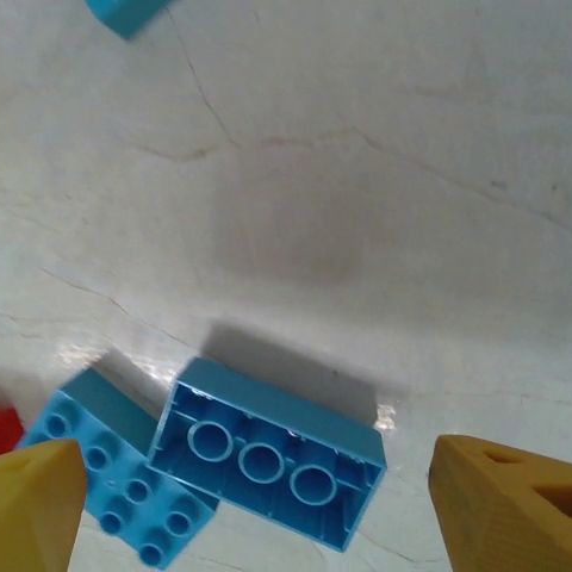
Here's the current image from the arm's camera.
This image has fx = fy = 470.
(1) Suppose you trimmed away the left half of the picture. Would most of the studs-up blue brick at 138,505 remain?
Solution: No
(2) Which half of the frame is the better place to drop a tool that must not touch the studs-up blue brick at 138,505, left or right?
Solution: Right
